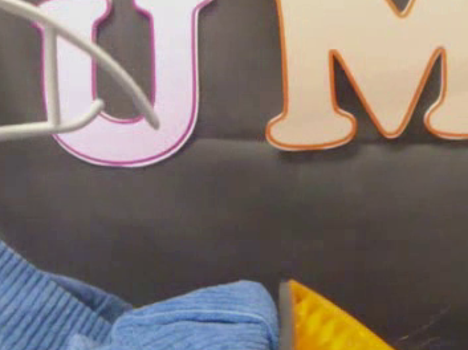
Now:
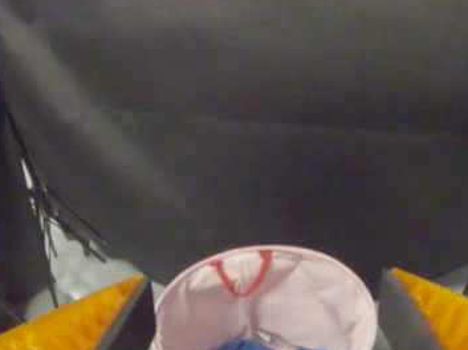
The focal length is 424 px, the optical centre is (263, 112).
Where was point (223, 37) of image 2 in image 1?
[184, 245]
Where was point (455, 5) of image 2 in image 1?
out of view
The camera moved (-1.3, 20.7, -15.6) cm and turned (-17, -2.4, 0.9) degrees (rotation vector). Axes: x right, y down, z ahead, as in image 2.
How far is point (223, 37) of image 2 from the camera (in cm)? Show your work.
In image 1: (184, 245)
Lens distortion: too large to triangulate
Depth ≈ 81.2 cm
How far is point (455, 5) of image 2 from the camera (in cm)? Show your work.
In image 1: out of view, so can't triangulate
Depth ≈ 68.9 cm
